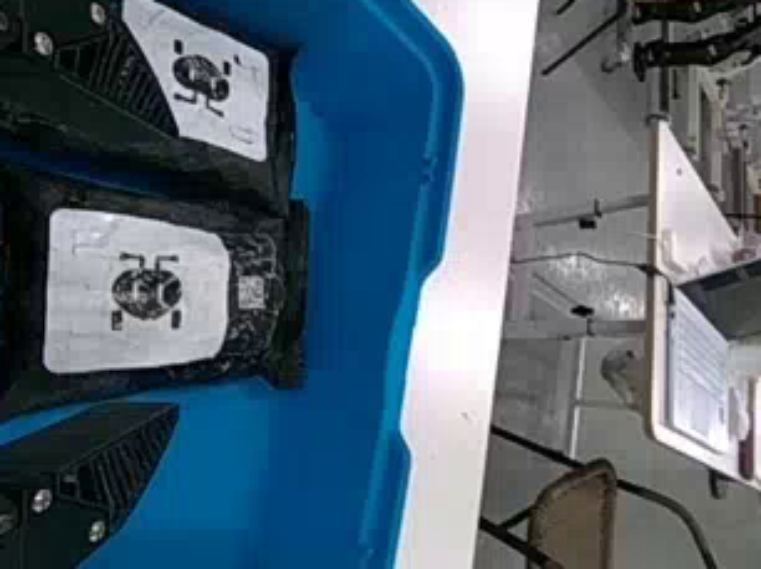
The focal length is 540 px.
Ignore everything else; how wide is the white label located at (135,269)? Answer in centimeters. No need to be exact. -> 7
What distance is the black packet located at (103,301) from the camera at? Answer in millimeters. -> 186
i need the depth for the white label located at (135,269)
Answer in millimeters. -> 195
